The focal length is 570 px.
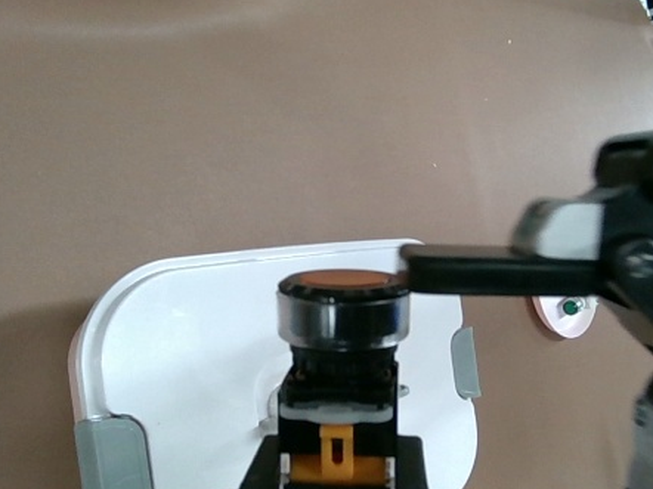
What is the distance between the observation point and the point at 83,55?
49.7 centimetres

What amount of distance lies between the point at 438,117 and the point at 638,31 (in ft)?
2.37

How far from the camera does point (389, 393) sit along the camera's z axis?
136 mm

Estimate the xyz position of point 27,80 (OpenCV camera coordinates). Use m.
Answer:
(-0.231, -0.127, 0.469)

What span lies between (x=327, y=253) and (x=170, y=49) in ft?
0.85

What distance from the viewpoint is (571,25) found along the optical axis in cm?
100.3

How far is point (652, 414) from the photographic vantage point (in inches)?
5.14

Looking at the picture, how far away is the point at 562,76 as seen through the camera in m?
0.97

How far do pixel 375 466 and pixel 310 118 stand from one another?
20.81 inches

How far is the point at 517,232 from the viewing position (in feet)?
0.47

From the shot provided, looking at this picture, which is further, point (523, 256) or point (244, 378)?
point (244, 378)

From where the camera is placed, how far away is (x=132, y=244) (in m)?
0.50

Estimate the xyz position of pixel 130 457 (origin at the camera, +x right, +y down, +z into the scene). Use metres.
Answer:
(-0.110, 0.120, 0.326)

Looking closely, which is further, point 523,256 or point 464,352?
point 464,352

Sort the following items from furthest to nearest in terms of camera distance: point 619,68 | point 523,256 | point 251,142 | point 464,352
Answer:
point 619,68, point 251,142, point 464,352, point 523,256

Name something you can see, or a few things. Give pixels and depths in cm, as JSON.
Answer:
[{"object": "box lid", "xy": [194, 355], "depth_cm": 35.9}, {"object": "switch", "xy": [342, 355], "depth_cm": 13.7}]

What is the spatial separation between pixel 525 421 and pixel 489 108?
1.509 ft

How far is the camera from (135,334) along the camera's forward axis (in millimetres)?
340
